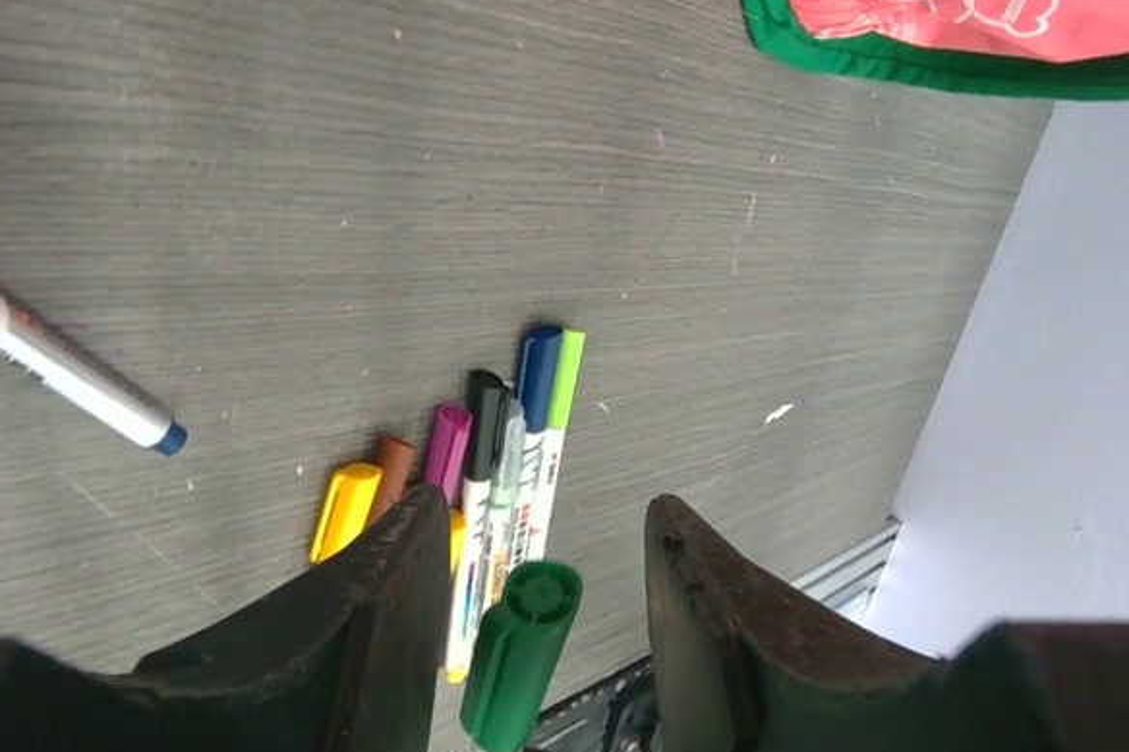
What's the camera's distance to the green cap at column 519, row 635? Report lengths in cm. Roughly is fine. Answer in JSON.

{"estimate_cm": 12}

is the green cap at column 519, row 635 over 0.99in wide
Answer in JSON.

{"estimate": false}

